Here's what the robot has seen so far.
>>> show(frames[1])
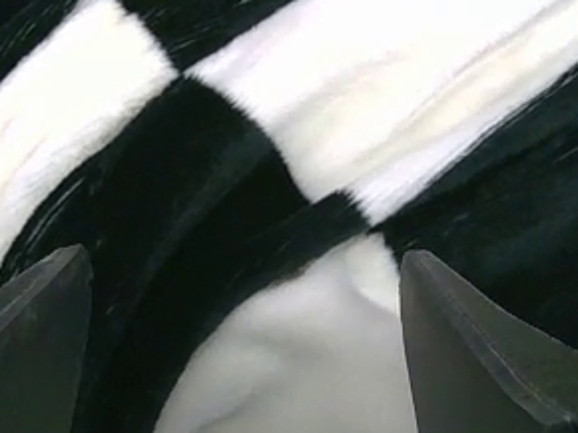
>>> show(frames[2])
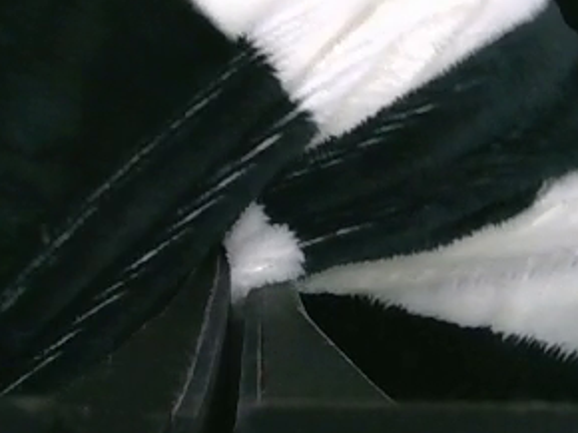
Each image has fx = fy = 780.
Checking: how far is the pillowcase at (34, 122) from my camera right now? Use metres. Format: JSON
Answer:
{"estimate_m": 0.140}
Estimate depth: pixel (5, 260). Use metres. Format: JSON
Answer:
{"estimate_m": 0.137}
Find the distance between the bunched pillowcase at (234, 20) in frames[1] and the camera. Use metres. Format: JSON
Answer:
{"estimate_m": 0.200}
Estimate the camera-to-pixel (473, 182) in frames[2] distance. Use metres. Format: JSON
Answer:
{"estimate_m": 0.146}
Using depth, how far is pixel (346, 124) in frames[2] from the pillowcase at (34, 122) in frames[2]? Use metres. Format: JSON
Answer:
{"estimate_m": 0.056}
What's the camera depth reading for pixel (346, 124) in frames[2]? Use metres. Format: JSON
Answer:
{"estimate_m": 0.142}
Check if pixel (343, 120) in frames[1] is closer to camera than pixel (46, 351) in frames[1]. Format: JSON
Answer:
{"estimate": false}
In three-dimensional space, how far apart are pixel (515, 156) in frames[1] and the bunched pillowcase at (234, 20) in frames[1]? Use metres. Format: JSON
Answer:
{"estimate_m": 0.079}
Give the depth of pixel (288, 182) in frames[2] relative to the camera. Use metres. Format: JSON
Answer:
{"estimate_m": 0.140}
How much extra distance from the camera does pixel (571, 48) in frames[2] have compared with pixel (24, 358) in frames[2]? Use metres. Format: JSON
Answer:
{"estimate_m": 0.023}
